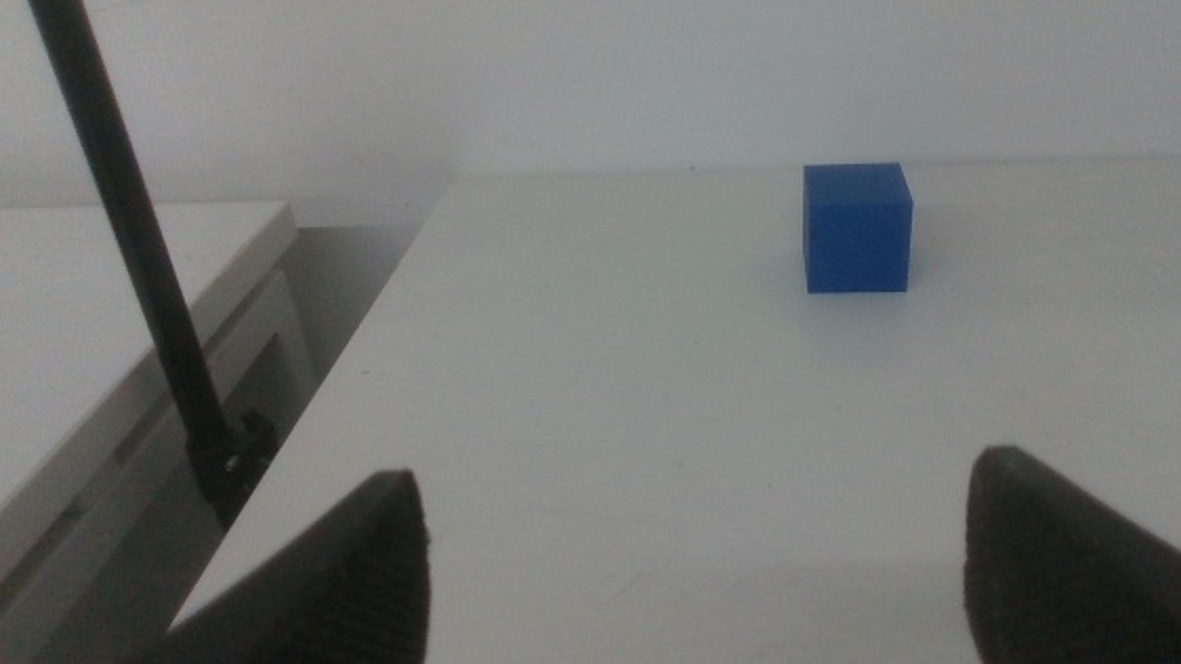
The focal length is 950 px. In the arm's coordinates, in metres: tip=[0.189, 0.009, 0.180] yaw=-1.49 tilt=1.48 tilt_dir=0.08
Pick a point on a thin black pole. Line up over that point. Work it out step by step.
Thin black pole: pixel (116, 204)
Spot straight below the gripper: below the picture
Gap right in the picture ≈ -0.240 m
Gap up in the picture ≈ 0.288 m
Picture right, in the arm's axes = (cos(yaw), sin(yaw)) = (cos(-1.49), sin(-1.49)) = (0.081, -0.997)
Picture up, in the arm's axes = (-sin(yaw), cos(yaw)) = (0.997, 0.081)
Move = gap right × picture right + gap up × picture up = -0.240 × (0.081, -0.997) + 0.288 × (0.997, 0.081) = (0.268, 0.263) m
Target = tip + move = (0.189, 0.009) + (0.268, 0.263) = (0.457, 0.272) m
Distance to move = √(0.268² + 0.263²) = 0.375 m
Lined up to begin with (within 0.02 m)? 0.375 ≥ 0.02, so no
